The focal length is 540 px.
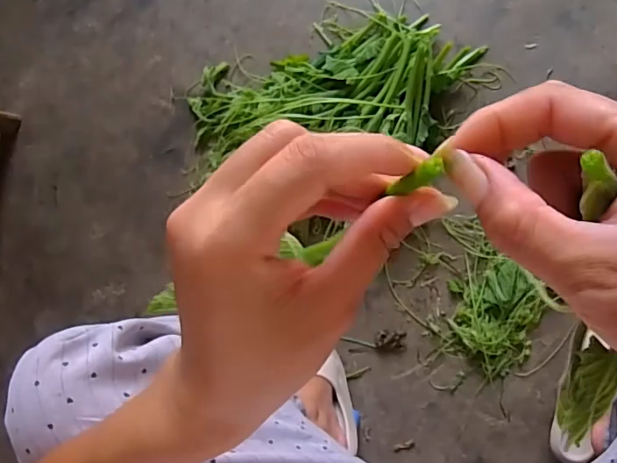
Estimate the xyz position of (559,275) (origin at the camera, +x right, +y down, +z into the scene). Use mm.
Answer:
(73, 12, 145)

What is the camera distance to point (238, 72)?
2.912 feet

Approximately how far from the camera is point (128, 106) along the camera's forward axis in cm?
94.0

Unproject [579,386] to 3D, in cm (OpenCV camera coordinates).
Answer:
(10.8, 6.0, 19.0)

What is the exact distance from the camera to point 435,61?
75.4 centimetres

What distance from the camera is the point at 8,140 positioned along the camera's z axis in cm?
100.9

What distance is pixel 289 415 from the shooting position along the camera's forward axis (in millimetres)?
456

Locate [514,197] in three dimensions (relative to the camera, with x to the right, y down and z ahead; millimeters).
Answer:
(61, -11, 152)

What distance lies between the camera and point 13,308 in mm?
994

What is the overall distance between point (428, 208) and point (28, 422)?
0.302 meters

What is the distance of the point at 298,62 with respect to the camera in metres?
0.827

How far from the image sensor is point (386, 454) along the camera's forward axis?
76.6 cm

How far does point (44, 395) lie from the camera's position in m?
0.324
